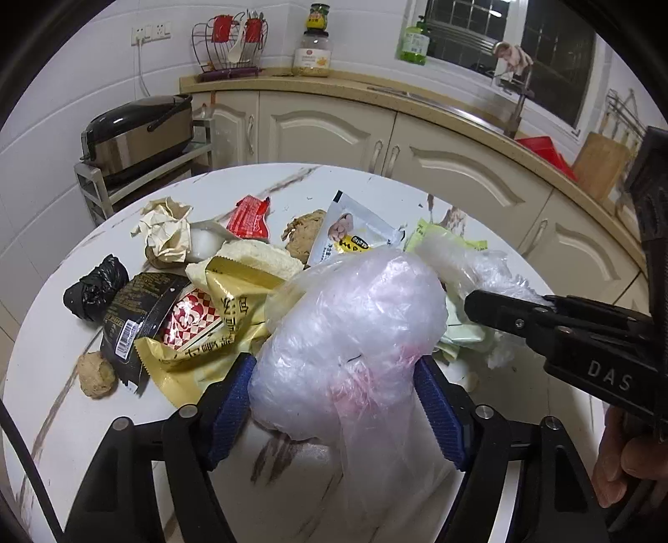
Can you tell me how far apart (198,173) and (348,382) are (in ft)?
3.289

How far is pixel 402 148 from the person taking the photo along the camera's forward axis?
2.050 feet

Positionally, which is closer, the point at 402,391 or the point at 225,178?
the point at 402,391

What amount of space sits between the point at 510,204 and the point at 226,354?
742mm

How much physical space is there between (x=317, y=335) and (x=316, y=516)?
0.096 meters

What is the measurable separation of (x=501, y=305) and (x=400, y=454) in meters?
0.095

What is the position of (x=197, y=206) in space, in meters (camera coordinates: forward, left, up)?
(0.264, 0.152, 0.102)

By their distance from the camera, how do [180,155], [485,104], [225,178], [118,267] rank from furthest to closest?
[485,104]
[180,155]
[225,178]
[118,267]

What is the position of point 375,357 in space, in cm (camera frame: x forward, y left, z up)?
(10.9, -1.7, -2.4)

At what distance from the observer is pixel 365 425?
0.363 ft

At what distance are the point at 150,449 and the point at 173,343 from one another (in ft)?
0.270

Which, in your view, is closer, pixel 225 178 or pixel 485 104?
pixel 225 178

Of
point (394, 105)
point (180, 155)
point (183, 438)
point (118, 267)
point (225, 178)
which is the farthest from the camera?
point (180, 155)

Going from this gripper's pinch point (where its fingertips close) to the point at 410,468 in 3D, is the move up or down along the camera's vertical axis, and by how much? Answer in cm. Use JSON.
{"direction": "down", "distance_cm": 6.1}

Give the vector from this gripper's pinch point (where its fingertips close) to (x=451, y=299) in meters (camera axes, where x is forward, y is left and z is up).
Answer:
(0.034, -0.076, 0.034)

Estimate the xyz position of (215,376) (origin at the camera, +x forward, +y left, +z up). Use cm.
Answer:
(13.7, 6.6, -4.4)

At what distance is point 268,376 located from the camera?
0.343ft

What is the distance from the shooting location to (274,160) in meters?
0.811

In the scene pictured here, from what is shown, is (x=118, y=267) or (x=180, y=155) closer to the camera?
(x=118, y=267)

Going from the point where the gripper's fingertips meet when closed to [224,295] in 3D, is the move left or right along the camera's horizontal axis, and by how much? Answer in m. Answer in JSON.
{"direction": "left", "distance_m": 0.055}

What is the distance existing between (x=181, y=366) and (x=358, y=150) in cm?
72.6

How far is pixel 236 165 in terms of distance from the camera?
0.883 m

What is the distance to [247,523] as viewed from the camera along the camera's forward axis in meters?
0.096

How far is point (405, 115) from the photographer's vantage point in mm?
557

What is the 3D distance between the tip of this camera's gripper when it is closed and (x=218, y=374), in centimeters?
6.5

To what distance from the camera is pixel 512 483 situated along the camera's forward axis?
11.8 cm

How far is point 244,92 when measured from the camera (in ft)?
2.157
